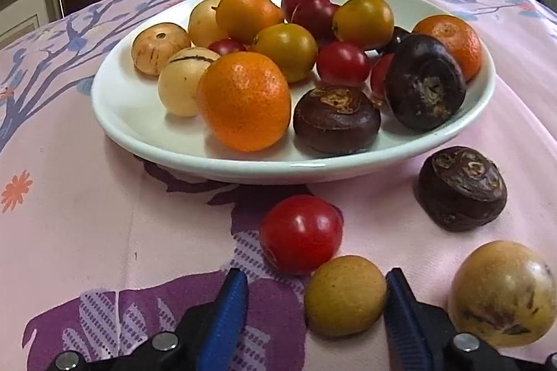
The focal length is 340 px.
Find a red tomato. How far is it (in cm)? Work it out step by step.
Position in the image: (302, 229)
Edges: (266, 256), (337, 209)
Apparent size = sqrt((337 - 266)^2 + (256 - 209)^2) = 85 px
True size: about 3.1 cm
Depth = focal length * true size / apparent size = 340 * 3.1 / 85 = 12.4 cm
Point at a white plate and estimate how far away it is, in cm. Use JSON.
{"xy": [188, 139], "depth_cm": 17.3}
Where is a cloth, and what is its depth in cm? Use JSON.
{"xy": [31, 239], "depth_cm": 14.1}
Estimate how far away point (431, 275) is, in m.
0.131
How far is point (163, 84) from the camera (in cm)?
16.4
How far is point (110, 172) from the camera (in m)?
0.170
